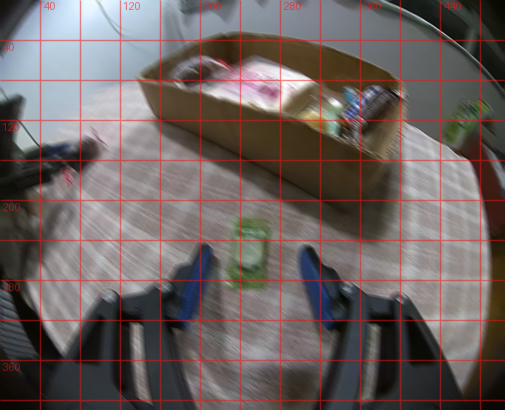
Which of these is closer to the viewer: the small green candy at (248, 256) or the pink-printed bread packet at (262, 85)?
small green candy
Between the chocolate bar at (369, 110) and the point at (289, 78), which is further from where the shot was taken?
point at (289, 78)
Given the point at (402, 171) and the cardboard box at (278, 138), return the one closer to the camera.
cardboard box at (278, 138)
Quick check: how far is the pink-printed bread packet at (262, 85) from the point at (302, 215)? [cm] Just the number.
12.5
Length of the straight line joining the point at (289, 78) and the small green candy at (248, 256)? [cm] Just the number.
17.1
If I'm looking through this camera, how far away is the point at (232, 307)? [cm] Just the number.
10.8
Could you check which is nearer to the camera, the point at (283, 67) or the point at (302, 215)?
point at (302, 215)
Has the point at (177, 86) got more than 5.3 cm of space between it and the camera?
yes
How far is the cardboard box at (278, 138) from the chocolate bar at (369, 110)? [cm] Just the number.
9.4
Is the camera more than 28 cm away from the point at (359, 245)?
no
